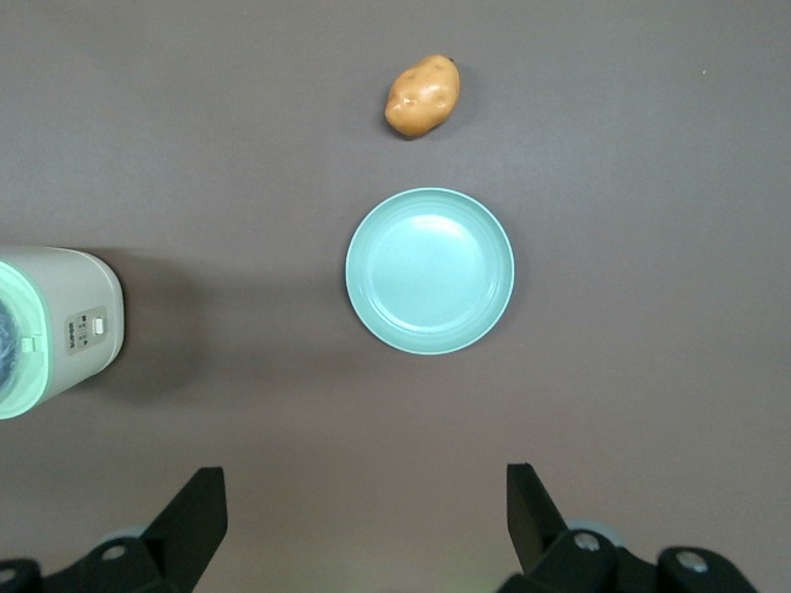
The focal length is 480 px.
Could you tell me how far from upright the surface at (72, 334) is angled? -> Roughly 4 deg
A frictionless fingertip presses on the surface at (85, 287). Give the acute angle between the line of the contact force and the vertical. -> Roughly 86 deg
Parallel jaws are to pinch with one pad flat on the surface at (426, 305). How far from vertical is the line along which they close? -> Roughly 0 deg
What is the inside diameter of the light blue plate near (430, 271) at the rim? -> Roughly 18.5 centimeters
